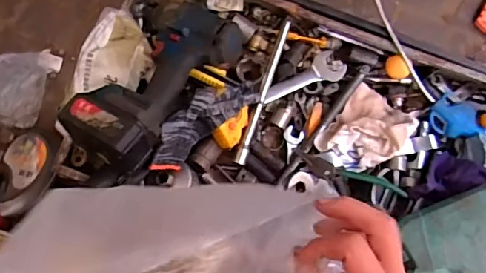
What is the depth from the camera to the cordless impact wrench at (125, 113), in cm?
64.3
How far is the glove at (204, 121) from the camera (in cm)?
64.8
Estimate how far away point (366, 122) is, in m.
0.696
